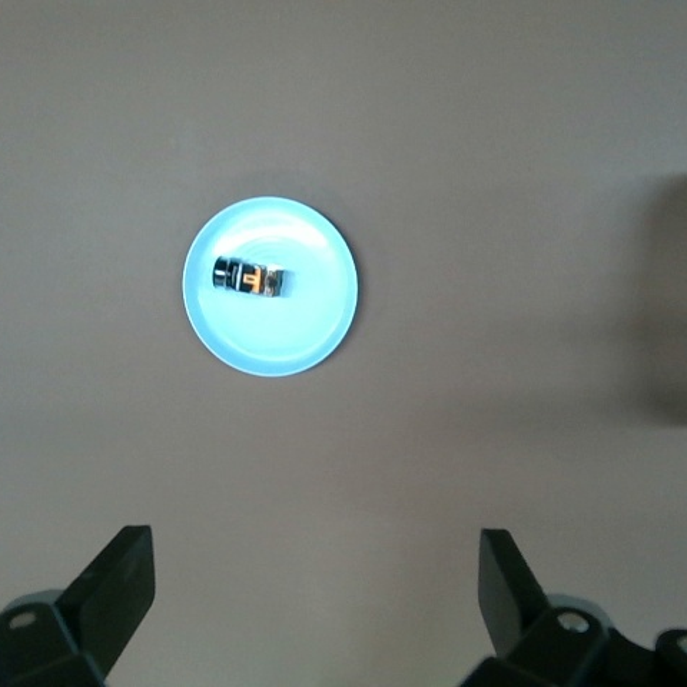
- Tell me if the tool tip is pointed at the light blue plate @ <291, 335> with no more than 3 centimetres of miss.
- No.
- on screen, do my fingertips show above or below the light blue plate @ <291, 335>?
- Below.
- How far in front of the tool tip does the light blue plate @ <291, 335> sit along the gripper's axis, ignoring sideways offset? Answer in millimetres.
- About 433 millimetres.
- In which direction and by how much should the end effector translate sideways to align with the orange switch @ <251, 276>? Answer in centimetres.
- 9.1 centimetres to the left.
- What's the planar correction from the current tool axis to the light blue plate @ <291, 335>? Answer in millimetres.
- 54 millimetres to the left, then 39 millimetres up.
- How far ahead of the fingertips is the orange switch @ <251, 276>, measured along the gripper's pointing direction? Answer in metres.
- About 0.404 metres.
